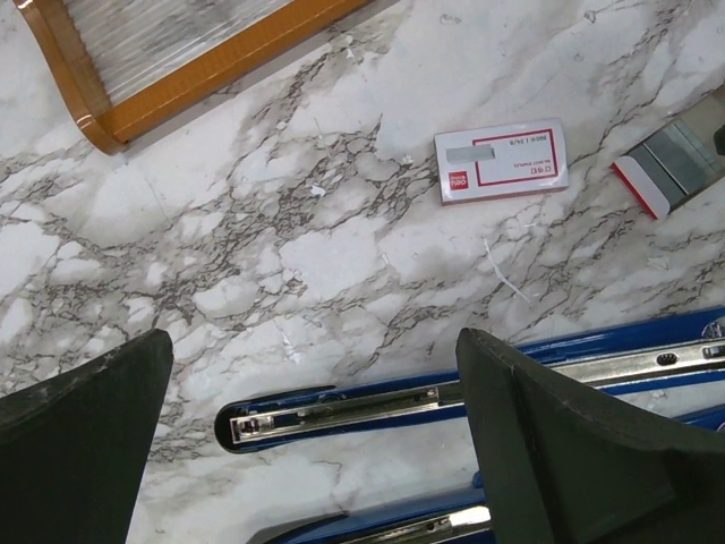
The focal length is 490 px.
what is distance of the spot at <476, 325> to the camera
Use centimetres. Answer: 27.6
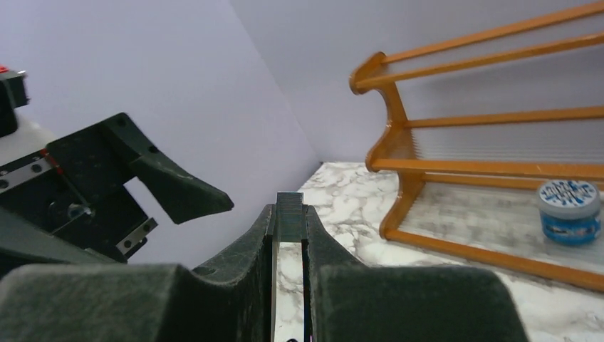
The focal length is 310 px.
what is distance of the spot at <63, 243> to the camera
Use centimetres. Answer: 16.9
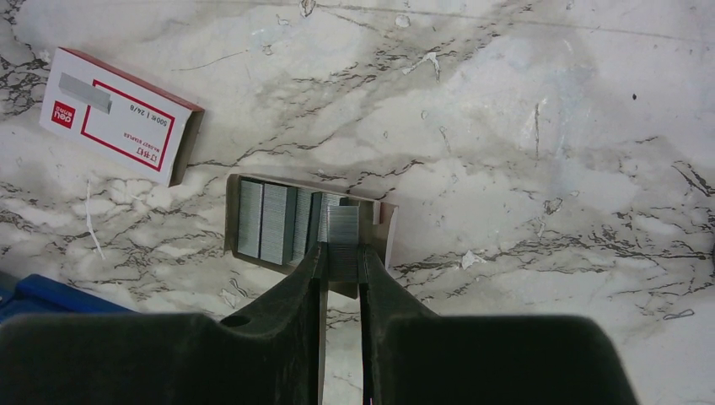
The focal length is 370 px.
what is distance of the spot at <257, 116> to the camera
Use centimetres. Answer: 16.9
